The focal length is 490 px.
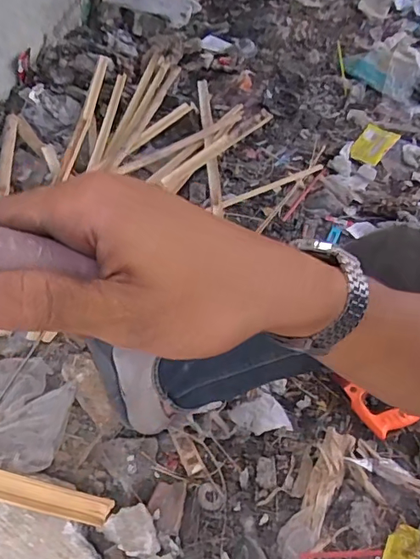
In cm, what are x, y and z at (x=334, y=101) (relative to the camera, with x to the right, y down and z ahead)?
(36.5, -51.6, 143.8)

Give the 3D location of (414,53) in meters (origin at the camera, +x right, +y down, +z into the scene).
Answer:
(0.631, -0.692, 1.508)

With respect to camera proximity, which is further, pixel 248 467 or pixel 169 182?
pixel 169 182

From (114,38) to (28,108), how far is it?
1.457 feet

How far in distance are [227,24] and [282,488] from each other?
5.027ft

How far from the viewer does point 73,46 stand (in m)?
1.585

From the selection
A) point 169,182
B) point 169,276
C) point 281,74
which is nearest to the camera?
point 169,276

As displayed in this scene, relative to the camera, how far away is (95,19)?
179.6 centimetres

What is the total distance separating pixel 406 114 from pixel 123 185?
1.370m

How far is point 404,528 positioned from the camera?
70.0cm

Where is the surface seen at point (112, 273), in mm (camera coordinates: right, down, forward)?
(-38, -2, 197)

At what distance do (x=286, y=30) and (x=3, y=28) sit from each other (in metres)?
0.829

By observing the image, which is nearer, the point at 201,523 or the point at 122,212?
the point at 122,212

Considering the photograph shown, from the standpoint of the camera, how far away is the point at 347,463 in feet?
2.521

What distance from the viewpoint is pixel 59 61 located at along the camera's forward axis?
4.975 feet

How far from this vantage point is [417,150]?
128.6cm

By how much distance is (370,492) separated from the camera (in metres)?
0.746

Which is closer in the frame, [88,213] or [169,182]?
[88,213]

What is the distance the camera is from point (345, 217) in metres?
1.146

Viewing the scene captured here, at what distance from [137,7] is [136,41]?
193 millimetres

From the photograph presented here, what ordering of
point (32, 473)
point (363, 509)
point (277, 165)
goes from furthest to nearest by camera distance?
point (277, 165) → point (32, 473) → point (363, 509)

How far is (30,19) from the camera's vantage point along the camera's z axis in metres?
1.503

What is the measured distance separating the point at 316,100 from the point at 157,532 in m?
1.220
